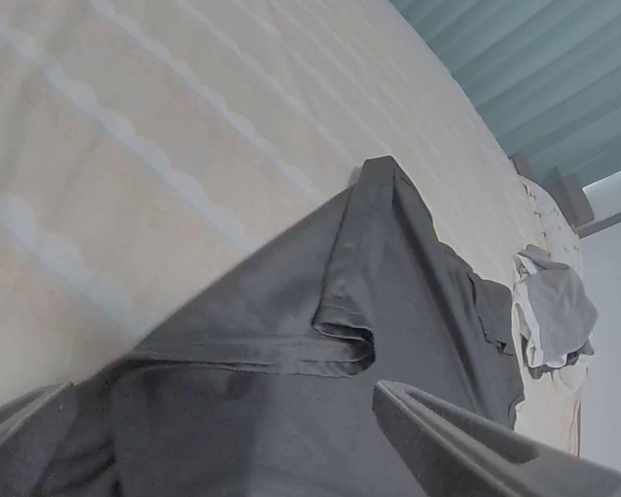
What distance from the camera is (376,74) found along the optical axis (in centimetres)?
46.1

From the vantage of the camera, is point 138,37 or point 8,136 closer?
point 8,136

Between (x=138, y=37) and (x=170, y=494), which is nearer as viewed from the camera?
(x=170, y=494)

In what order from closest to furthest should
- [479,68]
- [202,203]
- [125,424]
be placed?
[125,424]
[202,203]
[479,68]

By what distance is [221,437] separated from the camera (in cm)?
13.1

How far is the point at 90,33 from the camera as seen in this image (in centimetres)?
14.6

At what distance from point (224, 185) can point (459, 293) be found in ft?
1.002

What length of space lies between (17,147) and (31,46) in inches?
2.93

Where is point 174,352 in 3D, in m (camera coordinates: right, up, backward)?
(-0.055, -0.045, -0.123)

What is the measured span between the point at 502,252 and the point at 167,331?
0.663m

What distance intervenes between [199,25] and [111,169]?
170mm

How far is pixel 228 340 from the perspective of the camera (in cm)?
14.6

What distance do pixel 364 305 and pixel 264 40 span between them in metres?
0.259

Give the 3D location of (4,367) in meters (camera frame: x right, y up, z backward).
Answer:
(-0.111, -0.048, -0.081)

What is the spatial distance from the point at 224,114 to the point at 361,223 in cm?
12.9

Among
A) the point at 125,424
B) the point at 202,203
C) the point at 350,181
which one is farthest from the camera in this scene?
the point at 350,181

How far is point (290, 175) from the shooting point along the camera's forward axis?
9.18 inches

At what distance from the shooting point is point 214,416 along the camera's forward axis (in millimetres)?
132

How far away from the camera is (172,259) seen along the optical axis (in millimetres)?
148

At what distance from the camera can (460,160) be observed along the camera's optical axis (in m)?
0.622

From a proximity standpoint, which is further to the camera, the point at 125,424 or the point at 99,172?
the point at 99,172

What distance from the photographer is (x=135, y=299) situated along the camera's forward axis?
0.129m

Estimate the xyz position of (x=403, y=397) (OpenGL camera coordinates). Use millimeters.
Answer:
(27, -40, -86)
